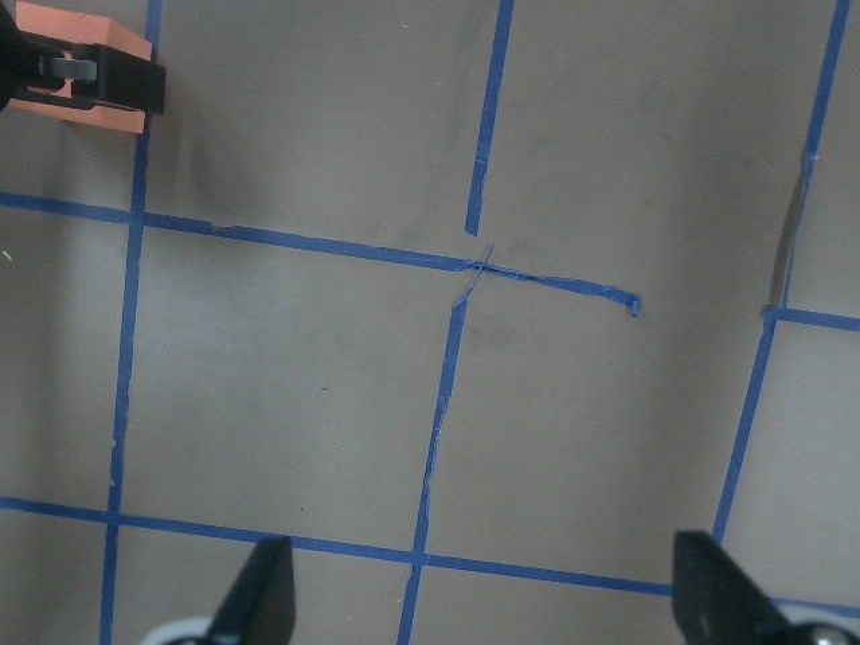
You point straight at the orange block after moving twenty-four centimetres to the left and twenty-two centimetres up.
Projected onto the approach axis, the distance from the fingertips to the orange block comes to twenty-three centimetres.
